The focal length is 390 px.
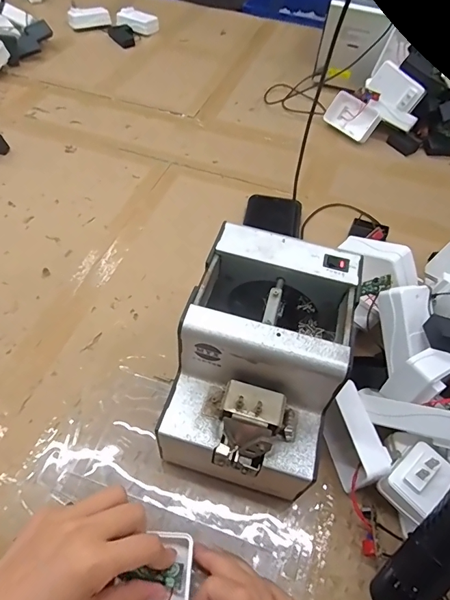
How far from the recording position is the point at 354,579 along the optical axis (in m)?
0.320

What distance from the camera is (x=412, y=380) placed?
0.339m

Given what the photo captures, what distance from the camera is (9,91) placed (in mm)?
722

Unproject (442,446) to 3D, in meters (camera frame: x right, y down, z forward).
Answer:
(0.187, 0.126, 0.339)

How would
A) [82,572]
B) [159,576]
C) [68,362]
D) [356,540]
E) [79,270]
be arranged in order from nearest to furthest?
[82,572], [159,576], [356,540], [68,362], [79,270]

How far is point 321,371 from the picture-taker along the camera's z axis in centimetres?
27.8

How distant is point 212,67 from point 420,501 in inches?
34.14

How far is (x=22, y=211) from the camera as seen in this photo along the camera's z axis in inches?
21.46

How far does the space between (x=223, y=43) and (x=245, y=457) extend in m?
0.947

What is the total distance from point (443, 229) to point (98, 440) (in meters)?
0.550

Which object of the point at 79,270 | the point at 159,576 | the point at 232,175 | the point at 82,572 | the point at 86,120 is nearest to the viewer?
the point at 82,572

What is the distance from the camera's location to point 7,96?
28.01 inches

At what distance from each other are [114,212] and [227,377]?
13.59 inches

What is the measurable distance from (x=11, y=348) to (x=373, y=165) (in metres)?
0.607

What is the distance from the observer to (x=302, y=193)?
603 millimetres

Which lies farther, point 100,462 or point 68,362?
point 68,362

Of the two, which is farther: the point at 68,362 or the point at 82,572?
the point at 68,362

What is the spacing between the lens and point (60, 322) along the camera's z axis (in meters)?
0.444

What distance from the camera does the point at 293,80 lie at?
81.7 centimetres

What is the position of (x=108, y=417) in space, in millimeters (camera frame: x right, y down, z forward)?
(-113, 114, 382)

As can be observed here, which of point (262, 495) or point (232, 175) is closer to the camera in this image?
point (262, 495)

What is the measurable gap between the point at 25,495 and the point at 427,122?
0.813m

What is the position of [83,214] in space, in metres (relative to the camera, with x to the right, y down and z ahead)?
(-0.197, -0.118, 0.548)
